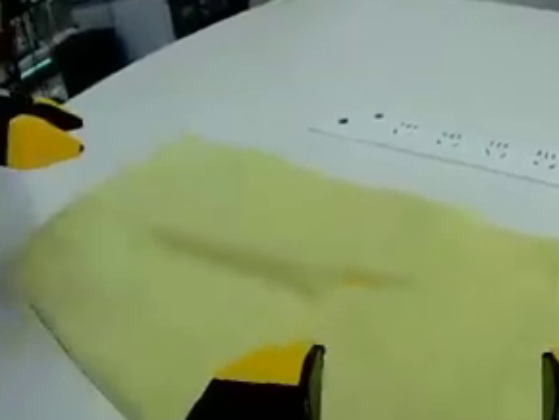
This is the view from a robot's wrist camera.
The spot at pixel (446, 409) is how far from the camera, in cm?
15.2 centimeters.
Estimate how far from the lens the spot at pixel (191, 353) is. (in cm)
20.5 centimeters.
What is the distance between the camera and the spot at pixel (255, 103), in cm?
44.3 centimeters.
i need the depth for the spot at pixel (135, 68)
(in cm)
65.0 centimeters.
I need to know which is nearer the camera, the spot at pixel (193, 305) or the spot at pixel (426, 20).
The spot at pixel (193, 305).
